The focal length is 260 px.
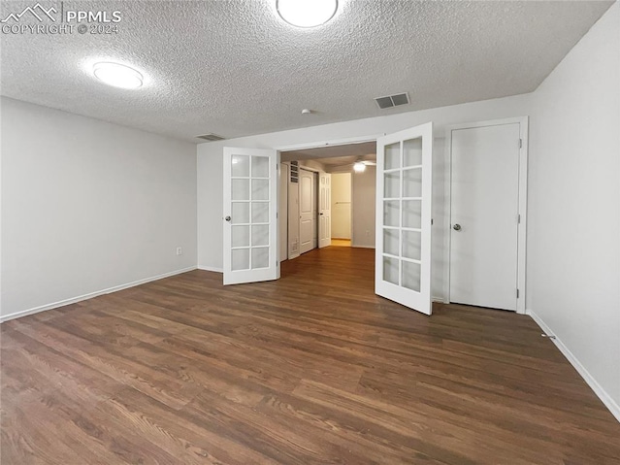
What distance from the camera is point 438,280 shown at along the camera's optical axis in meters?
3.14

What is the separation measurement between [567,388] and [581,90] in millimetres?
1975

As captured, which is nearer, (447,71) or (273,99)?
(447,71)

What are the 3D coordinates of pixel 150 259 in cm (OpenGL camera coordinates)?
(-251, -43, -416)

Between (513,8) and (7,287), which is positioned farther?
(7,287)

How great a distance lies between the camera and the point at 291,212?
594 centimetres

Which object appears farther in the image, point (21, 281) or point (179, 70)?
point (21, 281)

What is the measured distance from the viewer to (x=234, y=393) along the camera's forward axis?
5.37 feet

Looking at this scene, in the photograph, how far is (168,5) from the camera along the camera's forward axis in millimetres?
1502

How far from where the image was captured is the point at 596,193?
1626 mm

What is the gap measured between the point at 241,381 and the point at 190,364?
0.46m

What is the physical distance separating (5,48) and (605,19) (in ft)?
12.8

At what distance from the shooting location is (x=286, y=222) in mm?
5751

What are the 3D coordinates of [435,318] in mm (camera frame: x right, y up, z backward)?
(1277, -882, -2683)

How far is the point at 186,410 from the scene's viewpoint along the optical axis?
4.92 feet

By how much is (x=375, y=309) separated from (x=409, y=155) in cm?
182

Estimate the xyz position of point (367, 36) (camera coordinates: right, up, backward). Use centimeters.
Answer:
(39, 132, -178)

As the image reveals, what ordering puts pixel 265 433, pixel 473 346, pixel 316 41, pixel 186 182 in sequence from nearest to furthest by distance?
pixel 265 433, pixel 316 41, pixel 473 346, pixel 186 182

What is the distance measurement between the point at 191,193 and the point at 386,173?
3.47 meters

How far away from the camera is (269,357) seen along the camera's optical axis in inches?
79.8

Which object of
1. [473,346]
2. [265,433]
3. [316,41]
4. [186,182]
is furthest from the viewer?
[186,182]

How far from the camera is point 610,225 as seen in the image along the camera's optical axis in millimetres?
1497

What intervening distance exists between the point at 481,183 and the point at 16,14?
3926 millimetres
